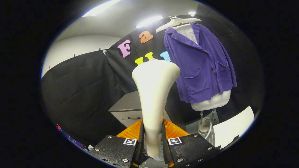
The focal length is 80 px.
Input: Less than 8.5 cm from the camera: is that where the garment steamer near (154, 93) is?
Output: No
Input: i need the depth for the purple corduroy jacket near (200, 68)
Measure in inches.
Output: 15 in
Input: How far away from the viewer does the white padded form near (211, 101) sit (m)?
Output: 0.40 m
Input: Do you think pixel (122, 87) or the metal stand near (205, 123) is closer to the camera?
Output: The metal stand near (205, 123)
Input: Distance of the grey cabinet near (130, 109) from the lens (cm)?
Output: 43 cm
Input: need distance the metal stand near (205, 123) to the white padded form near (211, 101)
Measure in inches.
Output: 27 in
